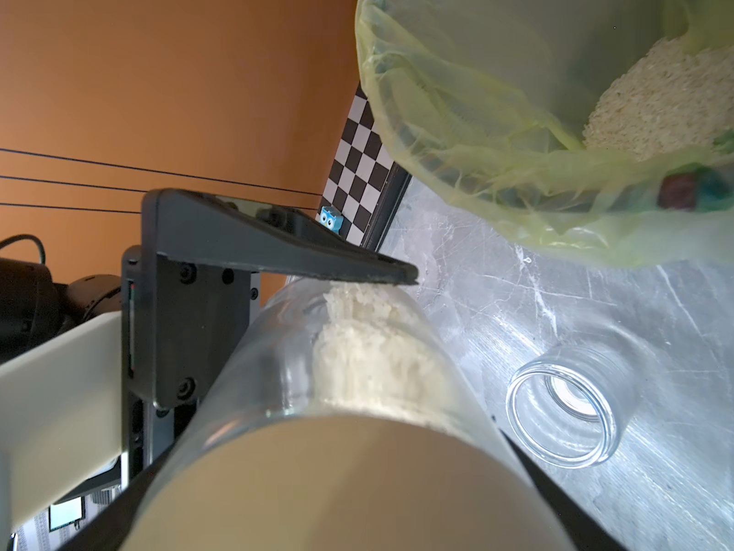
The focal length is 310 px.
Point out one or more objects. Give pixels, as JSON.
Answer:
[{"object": "tilted jar", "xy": [264, 353]}]

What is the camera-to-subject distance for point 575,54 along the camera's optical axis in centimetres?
26.6

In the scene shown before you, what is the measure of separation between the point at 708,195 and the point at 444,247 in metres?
0.37

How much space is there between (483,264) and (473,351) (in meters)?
0.11

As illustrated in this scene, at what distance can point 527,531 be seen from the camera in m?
0.06

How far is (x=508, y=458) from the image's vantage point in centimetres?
7.1

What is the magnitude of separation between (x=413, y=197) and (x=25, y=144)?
54.7 cm

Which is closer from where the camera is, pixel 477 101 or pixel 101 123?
pixel 477 101

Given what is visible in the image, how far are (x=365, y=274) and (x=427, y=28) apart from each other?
18.6 centimetres

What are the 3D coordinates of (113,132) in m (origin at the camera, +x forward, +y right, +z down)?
(0.423, -0.376, -0.198)

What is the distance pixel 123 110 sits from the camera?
1.368 ft

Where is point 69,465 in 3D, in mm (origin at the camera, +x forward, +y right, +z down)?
(89, -92, 55)

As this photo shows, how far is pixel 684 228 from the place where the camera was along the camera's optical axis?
110mm

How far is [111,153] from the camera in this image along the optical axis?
43.5 cm

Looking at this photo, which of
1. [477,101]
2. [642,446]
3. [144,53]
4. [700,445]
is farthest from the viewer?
[144,53]

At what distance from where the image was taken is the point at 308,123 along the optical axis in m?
0.60

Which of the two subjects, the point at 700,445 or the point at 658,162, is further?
the point at 700,445

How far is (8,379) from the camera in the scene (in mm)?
76
